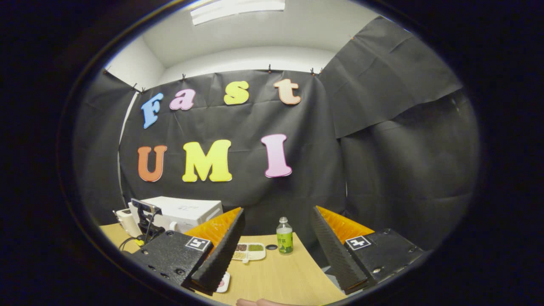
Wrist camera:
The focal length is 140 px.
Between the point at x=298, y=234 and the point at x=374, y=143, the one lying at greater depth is the point at x=298, y=234.
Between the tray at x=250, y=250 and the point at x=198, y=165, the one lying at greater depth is the point at x=198, y=165.
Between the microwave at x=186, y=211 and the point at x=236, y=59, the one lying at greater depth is the point at x=236, y=59.
